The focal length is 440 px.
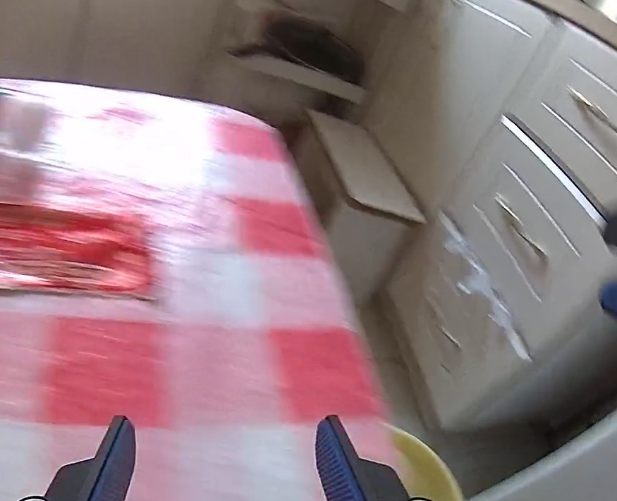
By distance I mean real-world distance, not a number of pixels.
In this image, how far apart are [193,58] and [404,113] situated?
1.941 feet

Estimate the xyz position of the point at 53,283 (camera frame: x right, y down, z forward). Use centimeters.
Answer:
(-12.4, 1.3, 18.7)

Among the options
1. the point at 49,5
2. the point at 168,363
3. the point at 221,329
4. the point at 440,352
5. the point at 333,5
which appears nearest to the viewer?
the point at 168,363

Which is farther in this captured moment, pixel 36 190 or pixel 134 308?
pixel 36 190

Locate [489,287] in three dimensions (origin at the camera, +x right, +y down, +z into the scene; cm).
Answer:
(30.1, 5.0, 67.6)

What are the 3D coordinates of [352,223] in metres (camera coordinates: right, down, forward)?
(0.083, -0.050, 0.802)

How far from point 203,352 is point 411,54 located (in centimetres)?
95.5

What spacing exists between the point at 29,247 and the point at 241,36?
954mm

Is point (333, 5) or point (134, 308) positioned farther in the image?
point (333, 5)

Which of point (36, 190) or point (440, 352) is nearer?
point (36, 190)

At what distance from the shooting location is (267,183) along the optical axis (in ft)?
1.096

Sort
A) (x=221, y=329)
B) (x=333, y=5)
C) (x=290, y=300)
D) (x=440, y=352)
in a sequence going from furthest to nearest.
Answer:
(x=333, y=5), (x=440, y=352), (x=290, y=300), (x=221, y=329)

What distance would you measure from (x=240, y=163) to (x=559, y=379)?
688 millimetres

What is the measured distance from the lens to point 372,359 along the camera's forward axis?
2.831 ft

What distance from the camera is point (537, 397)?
0.726 m

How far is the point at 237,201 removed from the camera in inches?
11.83

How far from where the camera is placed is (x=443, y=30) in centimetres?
84.2

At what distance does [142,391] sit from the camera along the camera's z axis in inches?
6.65

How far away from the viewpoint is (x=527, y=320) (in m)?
0.596

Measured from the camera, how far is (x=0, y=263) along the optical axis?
0.180 m

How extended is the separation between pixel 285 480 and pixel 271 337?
78mm

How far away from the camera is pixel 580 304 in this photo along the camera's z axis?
1.704 ft

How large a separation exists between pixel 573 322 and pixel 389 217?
1.272 feet
